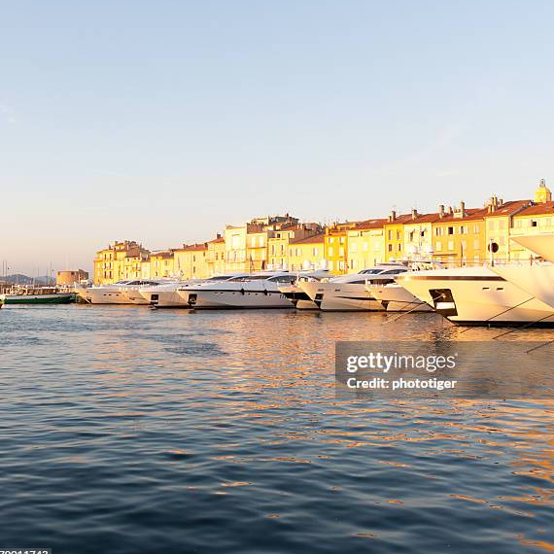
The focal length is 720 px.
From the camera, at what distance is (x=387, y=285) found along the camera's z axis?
62475 millimetres

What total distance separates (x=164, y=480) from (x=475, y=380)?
12.1 meters

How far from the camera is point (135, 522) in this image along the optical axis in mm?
8151

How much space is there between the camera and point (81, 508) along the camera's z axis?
340 inches

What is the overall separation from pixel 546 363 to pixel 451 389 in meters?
6.84

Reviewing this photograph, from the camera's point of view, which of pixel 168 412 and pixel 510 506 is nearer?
pixel 510 506

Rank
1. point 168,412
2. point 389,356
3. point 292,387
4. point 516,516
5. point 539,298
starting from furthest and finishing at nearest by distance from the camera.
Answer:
point 539,298, point 389,356, point 292,387, point 168,412, point 516,516

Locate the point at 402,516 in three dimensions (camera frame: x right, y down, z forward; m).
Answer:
(1.47, 2.80, 8.38)

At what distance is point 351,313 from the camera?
63672mm

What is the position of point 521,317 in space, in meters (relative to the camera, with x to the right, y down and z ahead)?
(13.57, 2.24, 39.62)

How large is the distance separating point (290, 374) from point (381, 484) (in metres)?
11.8

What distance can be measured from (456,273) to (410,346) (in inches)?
402

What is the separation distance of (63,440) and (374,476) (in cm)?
553

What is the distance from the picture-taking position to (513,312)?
3915 centimetres

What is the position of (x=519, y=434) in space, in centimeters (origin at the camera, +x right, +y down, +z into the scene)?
(434, 283, 1280)

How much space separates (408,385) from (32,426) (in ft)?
32.1

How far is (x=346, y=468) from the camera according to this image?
10.5 meters

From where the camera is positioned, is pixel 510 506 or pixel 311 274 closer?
pixel 510 506

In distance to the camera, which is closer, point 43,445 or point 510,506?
point 510,506

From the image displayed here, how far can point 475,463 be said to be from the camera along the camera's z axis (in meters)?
10.8

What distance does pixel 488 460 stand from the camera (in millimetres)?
10962

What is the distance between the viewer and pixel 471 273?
38.5m

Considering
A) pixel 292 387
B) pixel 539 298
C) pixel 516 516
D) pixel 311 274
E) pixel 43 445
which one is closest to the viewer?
pixel 516 516
